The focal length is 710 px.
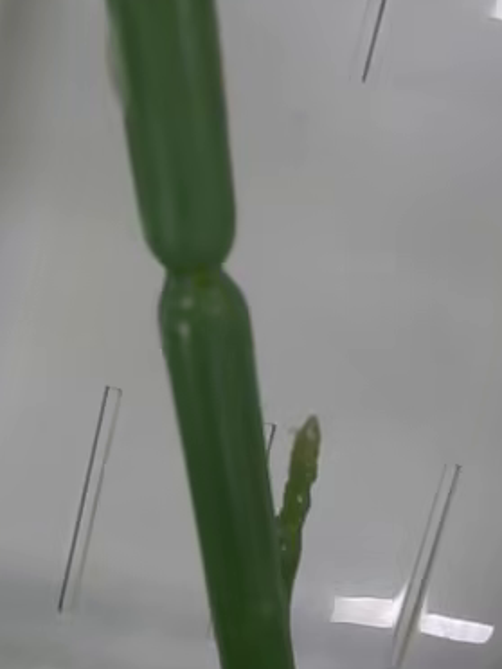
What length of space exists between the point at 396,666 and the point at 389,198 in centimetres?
15.6

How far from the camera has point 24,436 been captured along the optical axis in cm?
22.0

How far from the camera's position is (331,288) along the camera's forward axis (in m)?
0.217

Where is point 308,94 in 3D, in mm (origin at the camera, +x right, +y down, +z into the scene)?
(17, -70, 208)

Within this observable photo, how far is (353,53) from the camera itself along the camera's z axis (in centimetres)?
20.6

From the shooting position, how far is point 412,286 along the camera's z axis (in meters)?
0.217

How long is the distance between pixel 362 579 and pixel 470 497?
1.77 inches

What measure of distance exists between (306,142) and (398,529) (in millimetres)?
126

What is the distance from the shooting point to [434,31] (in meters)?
0.206

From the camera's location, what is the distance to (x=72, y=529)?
0.225m

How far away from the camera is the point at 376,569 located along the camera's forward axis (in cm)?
23.0

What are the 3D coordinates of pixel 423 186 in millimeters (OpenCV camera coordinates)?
(52, -45, 213)

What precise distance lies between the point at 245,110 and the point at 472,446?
0.127m

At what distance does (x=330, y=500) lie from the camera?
0.743ft

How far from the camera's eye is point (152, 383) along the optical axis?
219 mm

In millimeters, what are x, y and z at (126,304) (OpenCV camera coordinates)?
(-37, -9, 215)

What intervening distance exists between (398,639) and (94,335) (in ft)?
0.466

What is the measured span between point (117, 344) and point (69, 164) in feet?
0.178
